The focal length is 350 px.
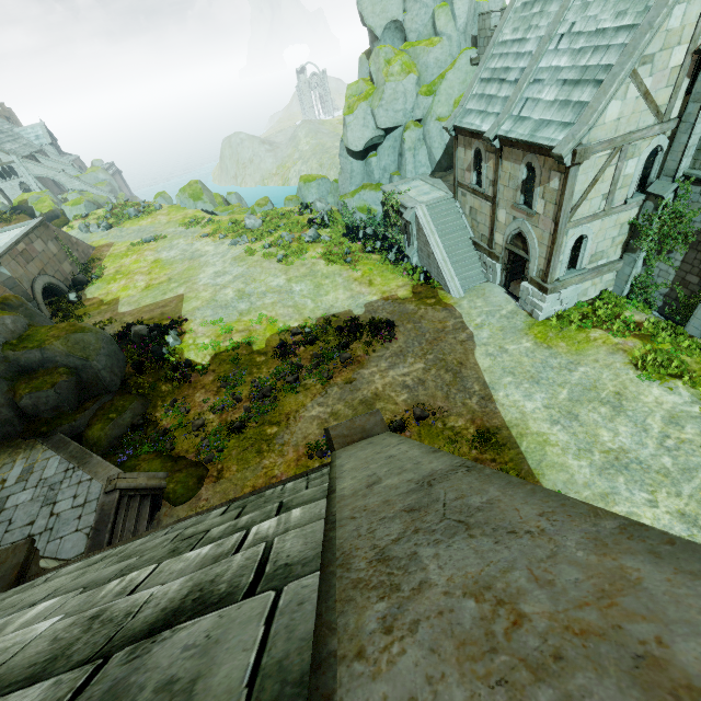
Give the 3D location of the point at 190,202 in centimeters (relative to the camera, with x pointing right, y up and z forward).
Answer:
(-1830, 1692, 3997)

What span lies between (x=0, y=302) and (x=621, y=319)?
98.8ft

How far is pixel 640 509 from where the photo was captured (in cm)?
1038

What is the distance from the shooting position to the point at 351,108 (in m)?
24.8

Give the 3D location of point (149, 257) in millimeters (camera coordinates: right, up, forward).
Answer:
(-17651, 8128, 30781)

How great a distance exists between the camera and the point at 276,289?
76.2 ft

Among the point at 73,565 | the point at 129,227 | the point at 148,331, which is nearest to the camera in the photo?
the point at 73,565

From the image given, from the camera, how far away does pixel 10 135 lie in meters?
60.0

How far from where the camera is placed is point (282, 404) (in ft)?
54.0

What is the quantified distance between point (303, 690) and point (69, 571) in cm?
462

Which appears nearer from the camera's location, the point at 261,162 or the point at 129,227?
the point at 129,227

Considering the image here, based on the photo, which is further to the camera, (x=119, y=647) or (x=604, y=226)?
(x=604, y=226)

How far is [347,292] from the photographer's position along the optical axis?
2258 centimetres

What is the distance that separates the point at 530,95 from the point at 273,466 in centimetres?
1851

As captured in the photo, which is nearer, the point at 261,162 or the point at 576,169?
the point at 576,169

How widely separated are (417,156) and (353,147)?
4.81 metres

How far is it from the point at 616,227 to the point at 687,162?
2934 millimetres

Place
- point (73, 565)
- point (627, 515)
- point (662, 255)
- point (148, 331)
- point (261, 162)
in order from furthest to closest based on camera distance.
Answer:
point (261, 162)
point (148, 331)
point (662, 255)
point (627, 515)
point (73, 565)

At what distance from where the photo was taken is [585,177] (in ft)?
44.2

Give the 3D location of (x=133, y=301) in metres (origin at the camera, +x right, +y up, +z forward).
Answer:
(-15.42, 3.46, 24.86)

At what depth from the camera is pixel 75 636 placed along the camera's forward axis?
1847mm

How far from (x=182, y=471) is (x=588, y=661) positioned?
16.4 metres

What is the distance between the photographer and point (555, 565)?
78 cm
